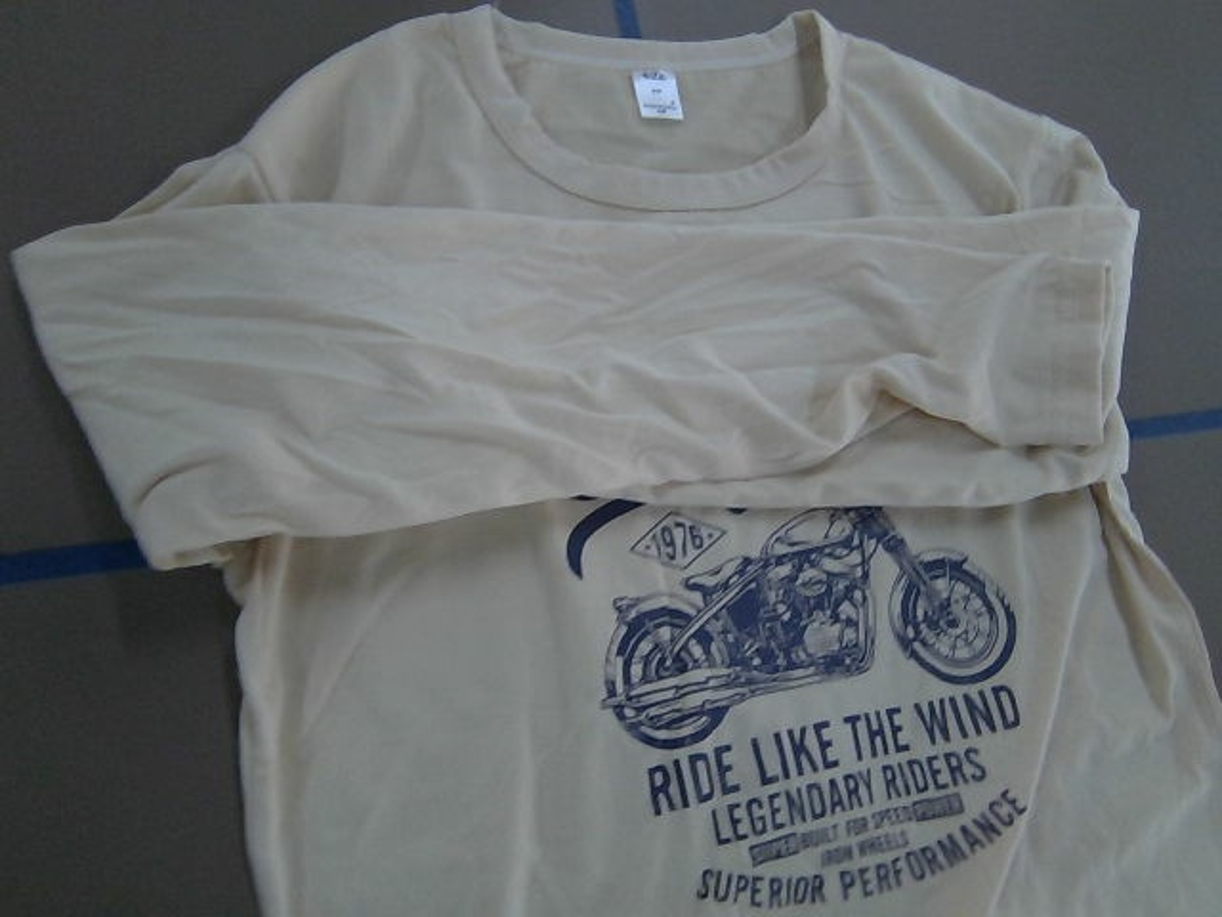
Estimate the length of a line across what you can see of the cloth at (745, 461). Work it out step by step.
Actual span ≈ 39.8 cm
Edges: (102, 461), (1125, 461)
Span in the image = 1125 - 102 = 1023 px
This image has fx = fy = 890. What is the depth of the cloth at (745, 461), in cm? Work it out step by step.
Distance = focal length * actual span / span in the image = 890 * 39.8 / 1023 = 34.6 cm
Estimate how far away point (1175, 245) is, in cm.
45.0
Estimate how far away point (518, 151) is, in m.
0.37
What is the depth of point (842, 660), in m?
0.34
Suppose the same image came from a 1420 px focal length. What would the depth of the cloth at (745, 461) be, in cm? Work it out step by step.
Distance = focal length * actual span / span in the image = 1420 * 39.8 / 1023 = 55.2 cm
